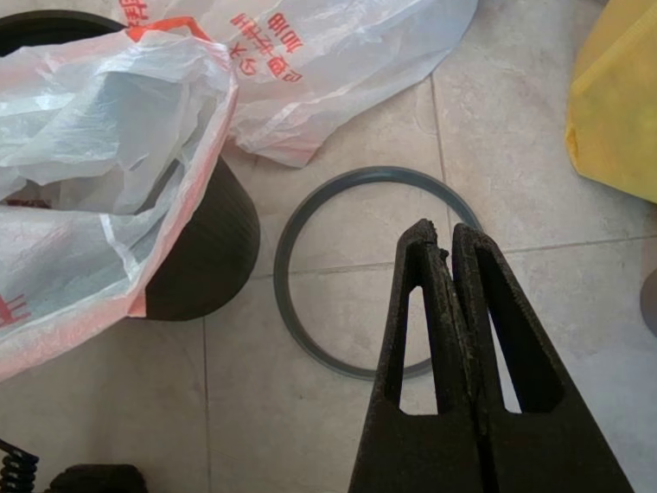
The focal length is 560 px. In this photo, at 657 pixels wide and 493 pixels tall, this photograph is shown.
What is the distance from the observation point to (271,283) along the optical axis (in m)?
0.679

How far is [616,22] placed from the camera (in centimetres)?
51.5

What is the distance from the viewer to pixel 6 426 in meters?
0.692

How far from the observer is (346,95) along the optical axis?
2.257ft

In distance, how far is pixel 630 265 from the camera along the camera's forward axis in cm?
61.9

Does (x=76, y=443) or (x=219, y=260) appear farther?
(x=76, y=443)

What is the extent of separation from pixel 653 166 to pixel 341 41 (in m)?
0.367

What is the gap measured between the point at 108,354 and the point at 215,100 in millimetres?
510

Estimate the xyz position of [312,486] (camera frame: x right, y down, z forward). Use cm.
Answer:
(-1.8, 26.9, 62.2)

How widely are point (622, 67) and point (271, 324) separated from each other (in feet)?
1.555

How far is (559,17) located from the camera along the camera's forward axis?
71.0 cm

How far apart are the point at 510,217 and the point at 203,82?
19.05 inches

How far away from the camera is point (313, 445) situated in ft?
2.074

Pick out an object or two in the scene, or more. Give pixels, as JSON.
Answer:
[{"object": "bin", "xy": [213, 244]}]

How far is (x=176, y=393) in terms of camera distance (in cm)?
67.0

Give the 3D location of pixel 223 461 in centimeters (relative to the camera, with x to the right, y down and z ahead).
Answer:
(-11.8, 24.4, 64.4)

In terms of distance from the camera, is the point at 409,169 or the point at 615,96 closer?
the point at 615,96
